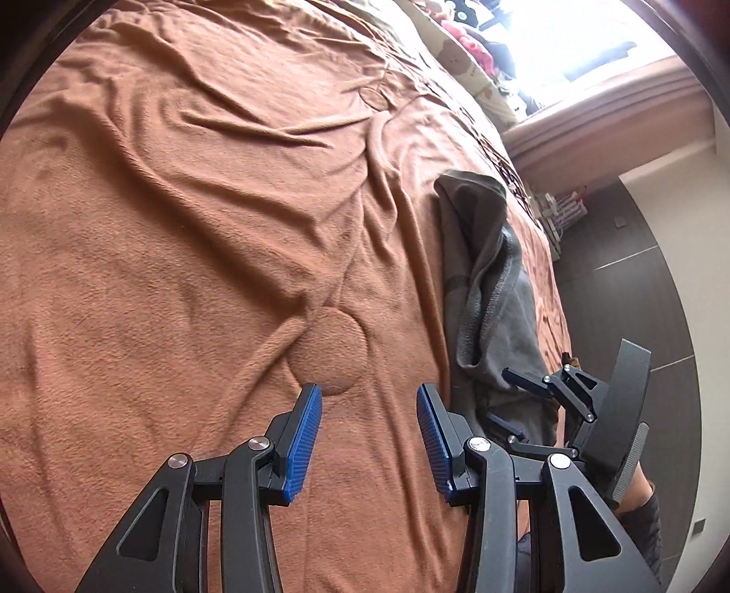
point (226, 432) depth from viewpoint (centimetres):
10.6
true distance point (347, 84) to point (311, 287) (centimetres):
34.6
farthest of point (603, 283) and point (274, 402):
point (603, 283)
